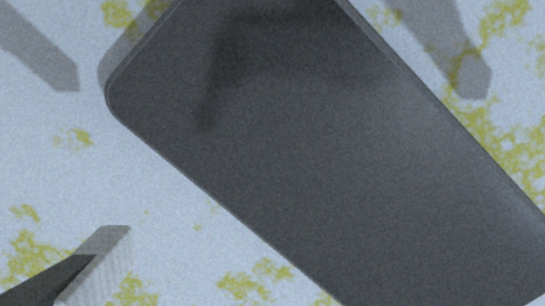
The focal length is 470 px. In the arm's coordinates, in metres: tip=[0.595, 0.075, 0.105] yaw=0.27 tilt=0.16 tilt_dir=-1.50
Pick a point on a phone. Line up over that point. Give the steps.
Phone: pixel (334, 149)
Spot straight below the gripper: (362, 169)
Gap right in the picture ≈ -0.008 m
Gap up in the picture ≈ 0.007 m
Picture right, in the arm's axes = (cos(yaw), sin(yaw)) = (cos(0.27), sin(0.27)) = (0.964, 0.267)
Picture up, in the arm's axes = (-sin(yaw), cos(yaw)) = (-0.267, 0.964)
Move = gap right · picture right + gap up · picture up = -0.008 · (0.964, 0.267) + 0.007 · (-0.267, 0.964) = (-0.010, 0.005) m
New position = tip + move = (0.595, 0.075) + (-0.010, 0.005) = (0.585, 0.080) m
Length of the move = √((-0.010)² + 0.005²) = 0.011 m
Already lined up (within 0.02 m)? 0.011 < 0.02, so yes
